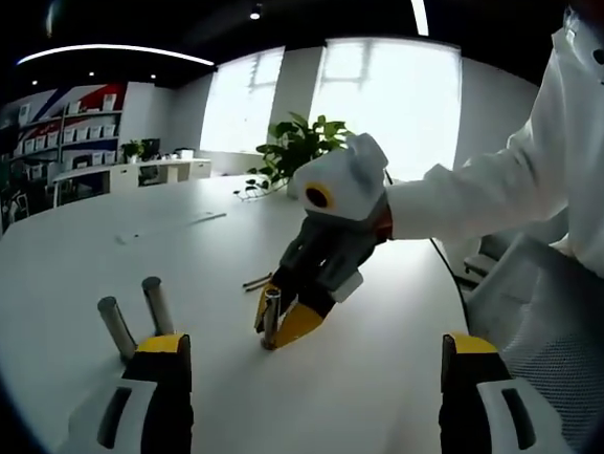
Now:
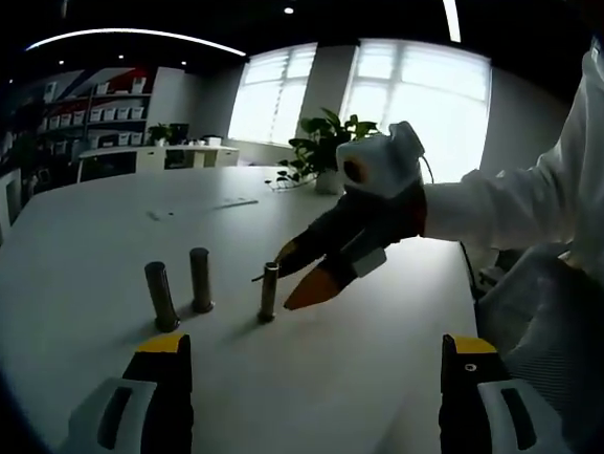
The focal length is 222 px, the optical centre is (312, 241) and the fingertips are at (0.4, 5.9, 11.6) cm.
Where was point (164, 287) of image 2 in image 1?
[119, 324]
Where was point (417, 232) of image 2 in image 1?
[386, 236]
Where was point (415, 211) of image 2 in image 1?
[382, 223]
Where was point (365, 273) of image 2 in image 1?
[345, 297]
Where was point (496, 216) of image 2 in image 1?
[464, 207]
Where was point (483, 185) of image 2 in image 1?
[447, 178]
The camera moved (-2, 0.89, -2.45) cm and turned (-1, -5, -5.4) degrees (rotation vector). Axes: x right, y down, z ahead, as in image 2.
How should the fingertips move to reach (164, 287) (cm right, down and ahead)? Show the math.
Match in image 1: (119, 324)
Lens distortion: too large to triangulate
Depth by eye ≈ 15.3 cm
Right of the camera ≈ -12.4 cm
Down from the camera ≈ 3.9 cm
Offset = (right, down, depth) - fingertips = (-12.4, 3.9, 15.3) - (0.4, 5.9, 11.6) = (-12.8, -2.0, 3.7) cm
Between the fingers? no
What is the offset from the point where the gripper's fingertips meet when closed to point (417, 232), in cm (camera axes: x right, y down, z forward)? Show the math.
Match in image 1: (386, 236)
Lens distortion: small
Corrected for the turn = (386, 236) rotated by (1, 5, 5.4) degrees = (409, 240)
Disparity in x = 409 - 417 = -8 px, too small to triangulate
Depth by eye ≈ 22.5 cm
Right of the camera ≈ 11.5 cm
Down from the camera ≈ -1.0 cm
Offset = (right, down, depth) - fingertips = (11.5, -1.0, 22.5) - (0.4, 5.9, 11.6) = (11.1, -6.9, 10.9) cm
Between the fingers? no
